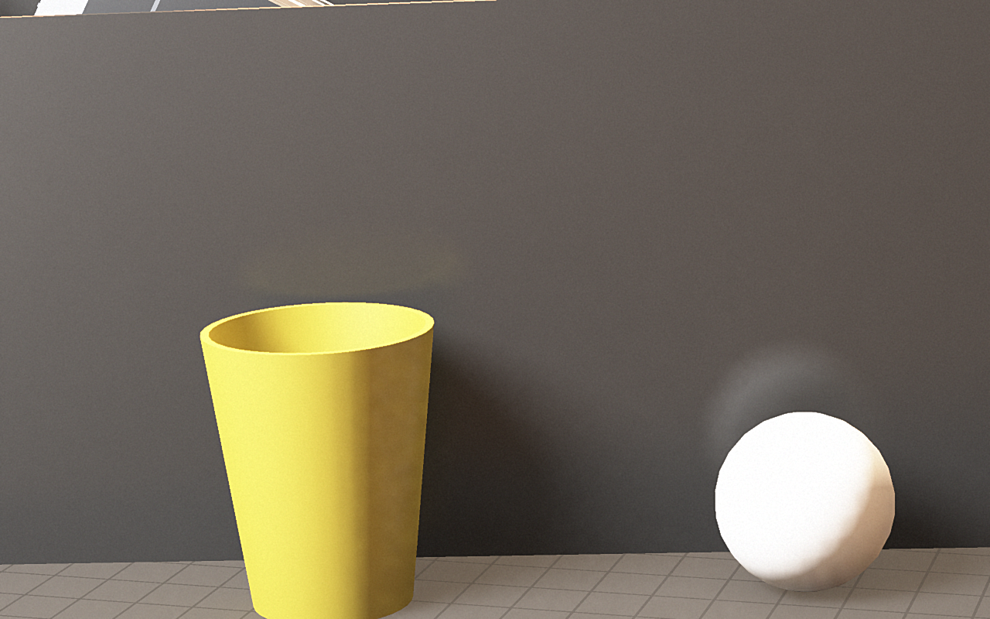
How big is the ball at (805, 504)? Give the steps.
Actual size ≈ 6.6 cm
Edge pixels: (805, 412), (805, 591)
Size in pixels = 591 − 412 = 179 px
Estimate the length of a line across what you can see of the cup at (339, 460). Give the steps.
Actual size ≈ 7.3 cm
Edge pixels: (225, 460), (423, 460)
Size in pixels = 423 − 225 = 198 px
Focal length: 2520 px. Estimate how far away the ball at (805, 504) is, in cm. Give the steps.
Distance from the camera = focal length × actual size ÷ size in pixels = 2520 × 6.6 ÷ 179 = 92.9 cm
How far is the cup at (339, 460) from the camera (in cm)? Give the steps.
Distance from the camera = focal length × actual size ÷ size in pixels = 2520 × 7.3 ÷ 198 = 92.9 cm
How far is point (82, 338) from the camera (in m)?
0.995
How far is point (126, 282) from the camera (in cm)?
98.9
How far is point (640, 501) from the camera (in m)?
0.992
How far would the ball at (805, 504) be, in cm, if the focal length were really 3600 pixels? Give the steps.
Distance from the camera = focal length × actual size ÷ size in pixels = 3600 × 6.6 ÷ 179 = 132.7 cm
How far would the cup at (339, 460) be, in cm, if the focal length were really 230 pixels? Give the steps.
Distance from the camera = focal length × actual size ÷ size in pixels = 230 × 7.3 ÷ 198 = 8.5 cm
